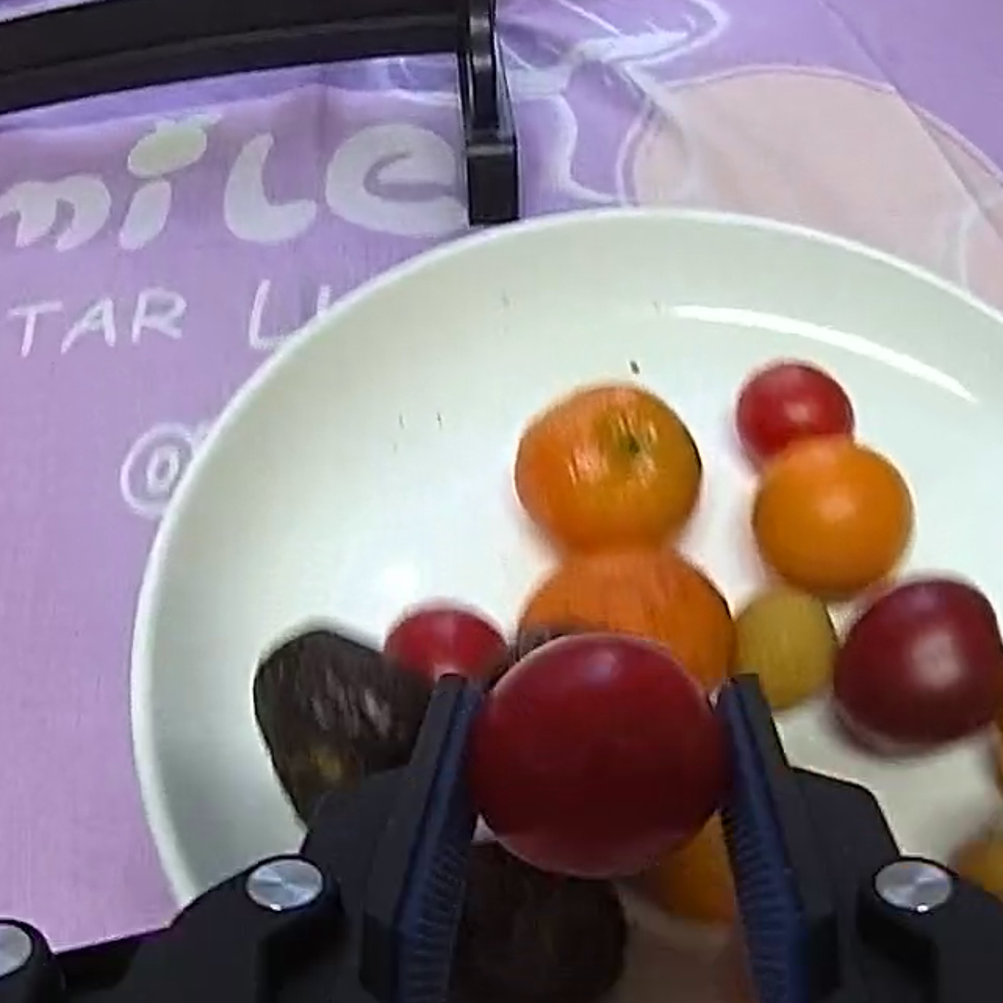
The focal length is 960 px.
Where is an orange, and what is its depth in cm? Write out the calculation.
Location: (604, 465)
Opposite edges: (515, 475), (699, 457)
Apparent size = sqrt((699 - 515)**2 + (475 - 457)**2) = 185 px
Actual size ~ 4.3 cm
Depth = focal length * actual size / apparent size = 960 * 4.3 / 185 = 22.3 cm
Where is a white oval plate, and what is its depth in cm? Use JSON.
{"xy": [352, 487], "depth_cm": 23.4}
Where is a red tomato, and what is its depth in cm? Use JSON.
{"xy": [595, 748], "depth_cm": 10.5}
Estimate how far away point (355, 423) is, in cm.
23.8
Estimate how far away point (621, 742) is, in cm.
10.5
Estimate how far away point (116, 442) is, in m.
0.25
